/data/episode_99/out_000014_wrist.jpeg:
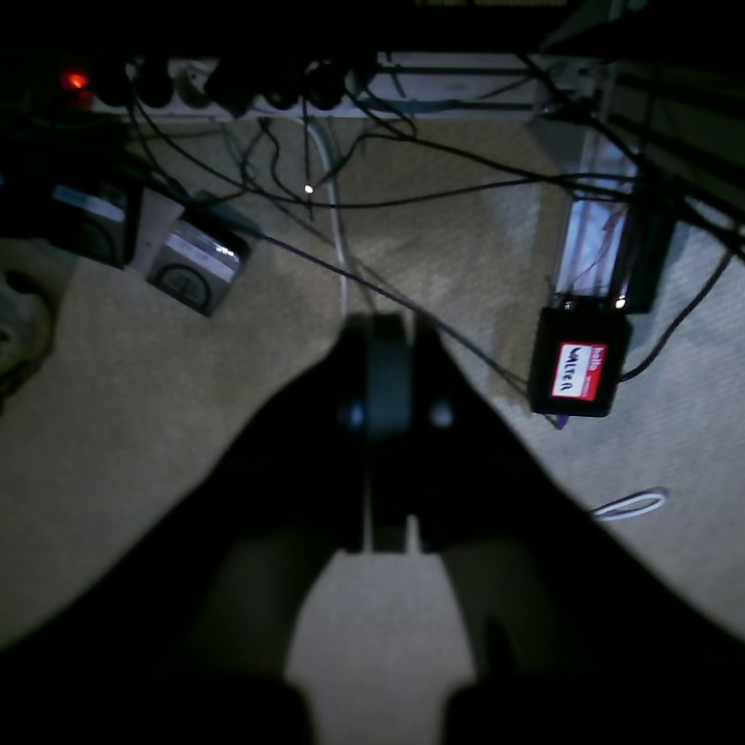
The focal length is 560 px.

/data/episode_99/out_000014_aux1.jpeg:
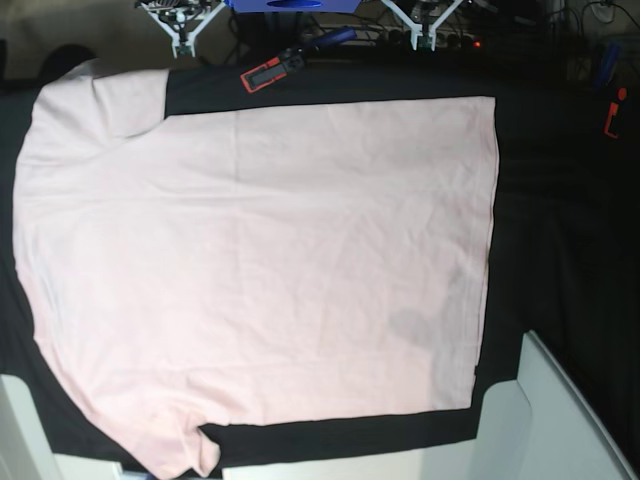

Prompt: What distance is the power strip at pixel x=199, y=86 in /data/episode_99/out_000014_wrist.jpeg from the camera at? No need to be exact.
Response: I'd say 478 mm.

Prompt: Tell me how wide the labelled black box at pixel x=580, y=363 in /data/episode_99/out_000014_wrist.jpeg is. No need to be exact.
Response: The labelled black box at pixel x=580, y=363 in /data/episode_99/out_000014_wrist.jpeg: about 91 mm.

